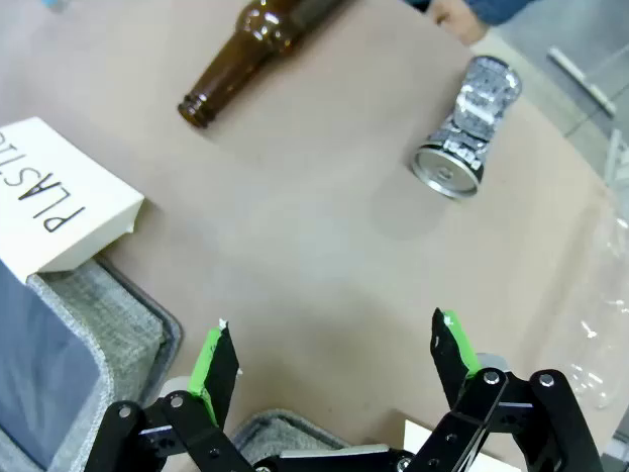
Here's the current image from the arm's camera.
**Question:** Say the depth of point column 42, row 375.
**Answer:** 0.218 m

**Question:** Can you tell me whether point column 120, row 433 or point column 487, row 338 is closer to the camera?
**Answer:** Point column 120, row 433

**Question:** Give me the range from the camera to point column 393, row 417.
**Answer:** 0.222 m

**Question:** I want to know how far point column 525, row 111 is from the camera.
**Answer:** 0.262 m

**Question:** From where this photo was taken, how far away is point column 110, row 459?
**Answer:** 0.071 m

